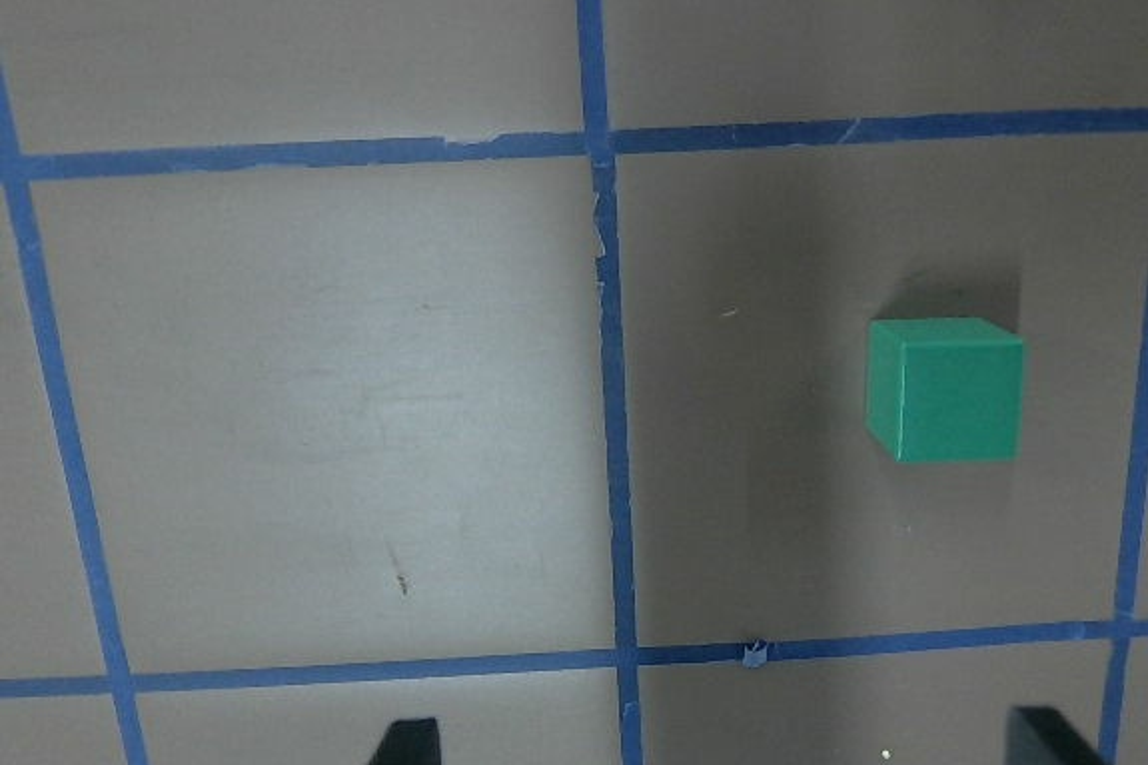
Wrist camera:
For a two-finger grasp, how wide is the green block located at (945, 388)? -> about 6.3 centimeters
